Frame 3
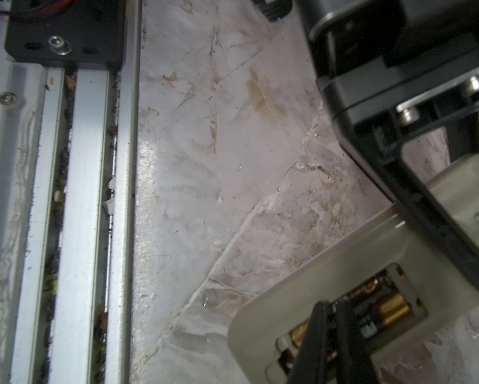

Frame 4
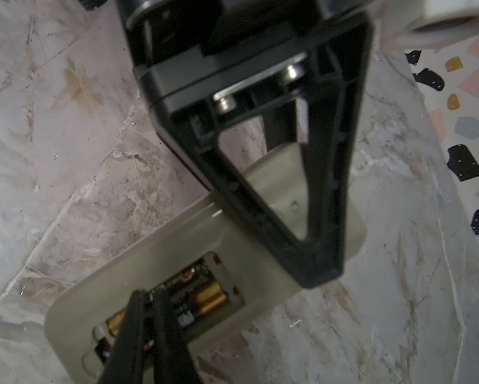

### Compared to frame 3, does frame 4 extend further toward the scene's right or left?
Right

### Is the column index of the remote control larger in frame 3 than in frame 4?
Yes

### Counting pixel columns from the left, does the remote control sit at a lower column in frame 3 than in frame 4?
No

